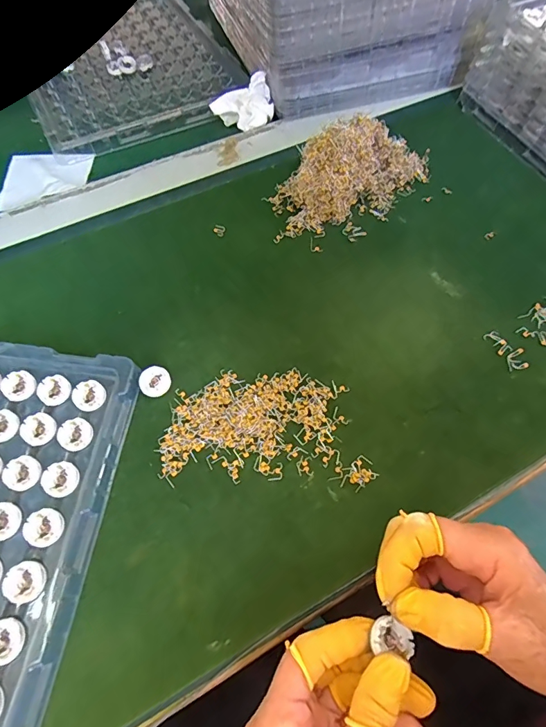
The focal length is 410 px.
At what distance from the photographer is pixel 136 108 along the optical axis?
1.657 ft

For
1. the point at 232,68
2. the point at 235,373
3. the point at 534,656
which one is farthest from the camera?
the point at 232,68

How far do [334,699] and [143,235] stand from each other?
38.2cm

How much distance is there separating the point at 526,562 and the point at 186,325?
11.09 inches

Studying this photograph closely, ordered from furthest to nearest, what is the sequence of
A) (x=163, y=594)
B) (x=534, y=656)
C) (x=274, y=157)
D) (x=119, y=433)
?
(x=274, y=157)
(x=119, y=433)
(x=163, y=594)
(x=534, y=656)

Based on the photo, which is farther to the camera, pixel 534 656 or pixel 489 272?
pixel 489 272

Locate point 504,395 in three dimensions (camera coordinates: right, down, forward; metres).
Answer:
(0.184, 0.025, 0.331)

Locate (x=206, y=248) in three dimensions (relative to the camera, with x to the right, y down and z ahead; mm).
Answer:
(-62, -108, 392)

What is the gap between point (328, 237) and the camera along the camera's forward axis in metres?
0.40

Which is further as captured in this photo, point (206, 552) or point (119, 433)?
point (119, 433)

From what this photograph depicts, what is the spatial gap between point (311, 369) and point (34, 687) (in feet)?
0.86

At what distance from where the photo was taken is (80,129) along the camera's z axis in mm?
484

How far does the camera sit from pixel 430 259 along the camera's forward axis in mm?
394

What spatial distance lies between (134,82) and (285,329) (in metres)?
0.42

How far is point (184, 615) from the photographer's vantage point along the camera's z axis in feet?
0.85

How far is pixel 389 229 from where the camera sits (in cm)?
40.8

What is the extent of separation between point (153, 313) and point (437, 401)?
0.25m

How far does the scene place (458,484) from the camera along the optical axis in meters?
0.30

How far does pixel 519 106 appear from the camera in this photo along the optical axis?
0.44m

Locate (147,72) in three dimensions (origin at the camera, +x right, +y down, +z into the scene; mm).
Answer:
(-163, -381, 542)

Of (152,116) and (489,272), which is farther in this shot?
(152,116)

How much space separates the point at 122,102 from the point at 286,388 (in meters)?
0.43

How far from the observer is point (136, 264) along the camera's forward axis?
15.00 inches
